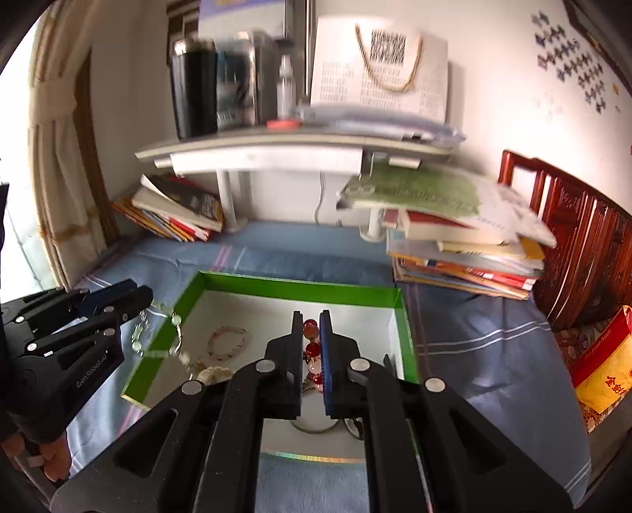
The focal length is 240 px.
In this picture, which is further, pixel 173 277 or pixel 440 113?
pixel 173 277

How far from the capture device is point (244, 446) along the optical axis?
0.04m

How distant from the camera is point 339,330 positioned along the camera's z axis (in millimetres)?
325

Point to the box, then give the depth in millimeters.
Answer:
(300,285), 302 millimeters

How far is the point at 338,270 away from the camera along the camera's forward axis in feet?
1.40

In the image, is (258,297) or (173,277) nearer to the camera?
(258,297)

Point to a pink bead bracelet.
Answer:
[229,343]

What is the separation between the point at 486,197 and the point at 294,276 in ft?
1.15

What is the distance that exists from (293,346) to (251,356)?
228 millimetres

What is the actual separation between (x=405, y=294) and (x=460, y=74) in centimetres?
50.4

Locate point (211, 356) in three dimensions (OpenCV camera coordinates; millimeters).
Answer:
(-131, 131, 280)

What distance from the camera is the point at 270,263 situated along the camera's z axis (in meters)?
0.44

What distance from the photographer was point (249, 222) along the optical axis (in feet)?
2.02

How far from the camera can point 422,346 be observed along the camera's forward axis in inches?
11.48

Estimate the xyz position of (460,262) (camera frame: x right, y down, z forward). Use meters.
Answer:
(0.228, 0.009, 0.326)

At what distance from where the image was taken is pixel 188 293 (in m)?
0.29

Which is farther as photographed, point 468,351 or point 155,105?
point 155,105

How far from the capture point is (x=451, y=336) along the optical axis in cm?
29.5

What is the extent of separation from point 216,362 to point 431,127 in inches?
15.98
